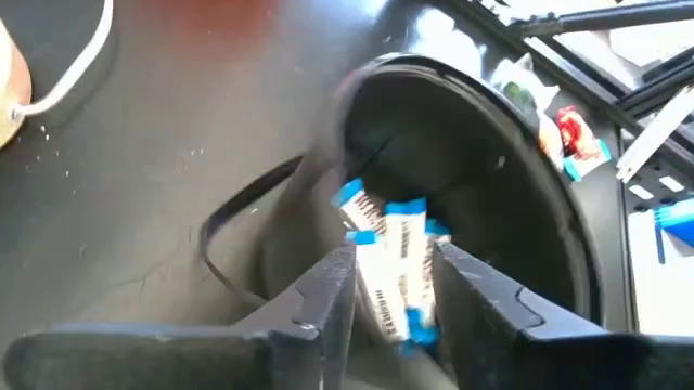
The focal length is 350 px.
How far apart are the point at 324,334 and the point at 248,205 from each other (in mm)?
206

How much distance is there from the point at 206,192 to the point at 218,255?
0.150 feet

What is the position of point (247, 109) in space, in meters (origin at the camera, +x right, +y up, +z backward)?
(-0.083, 0.072, -0.283)

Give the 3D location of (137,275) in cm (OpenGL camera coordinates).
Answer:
(-13.1, -4.7, -21.4)

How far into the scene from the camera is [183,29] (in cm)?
28.4

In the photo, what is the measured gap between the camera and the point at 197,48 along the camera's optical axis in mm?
284

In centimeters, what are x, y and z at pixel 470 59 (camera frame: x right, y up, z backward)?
(14.9, 17.3, -43.3)

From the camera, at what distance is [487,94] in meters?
0.193

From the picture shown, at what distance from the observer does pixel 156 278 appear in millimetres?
218

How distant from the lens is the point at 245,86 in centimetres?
29.0

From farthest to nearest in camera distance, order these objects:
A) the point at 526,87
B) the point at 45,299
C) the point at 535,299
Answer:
1. the point at 526,87
2. the point at 45,299
3. the point at 535,299

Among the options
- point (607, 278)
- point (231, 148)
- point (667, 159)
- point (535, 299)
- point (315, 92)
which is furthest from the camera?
point (667, 159)

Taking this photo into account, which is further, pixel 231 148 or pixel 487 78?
pixel 487 78

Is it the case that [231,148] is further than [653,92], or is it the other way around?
[653,92]

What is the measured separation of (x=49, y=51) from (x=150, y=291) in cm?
17.8

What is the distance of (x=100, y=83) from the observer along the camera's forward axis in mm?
243

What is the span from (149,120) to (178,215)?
0.073 m

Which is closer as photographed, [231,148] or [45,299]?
[45,299]

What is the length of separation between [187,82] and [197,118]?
32mm

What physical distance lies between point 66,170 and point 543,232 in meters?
0.302

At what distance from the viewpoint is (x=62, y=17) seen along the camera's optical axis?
24.7 cm

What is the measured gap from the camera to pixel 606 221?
17.26 inches

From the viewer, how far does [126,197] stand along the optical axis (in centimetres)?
22.6
